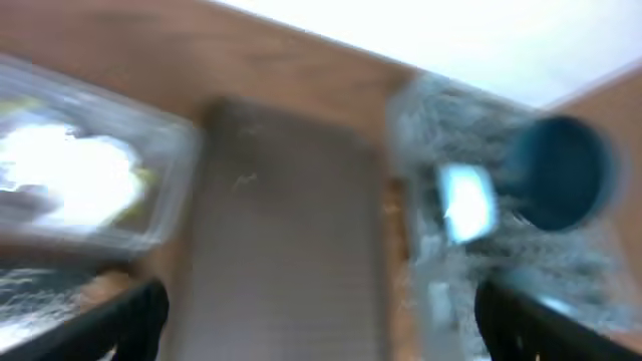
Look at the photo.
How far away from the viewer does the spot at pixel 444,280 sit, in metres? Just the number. 0.470
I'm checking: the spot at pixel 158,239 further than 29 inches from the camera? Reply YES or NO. NO.
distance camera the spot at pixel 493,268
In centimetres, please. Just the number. 61.0
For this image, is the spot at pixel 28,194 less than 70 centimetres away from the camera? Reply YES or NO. YES.
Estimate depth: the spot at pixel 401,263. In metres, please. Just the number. 0.540
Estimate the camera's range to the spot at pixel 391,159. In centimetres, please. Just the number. 59.4
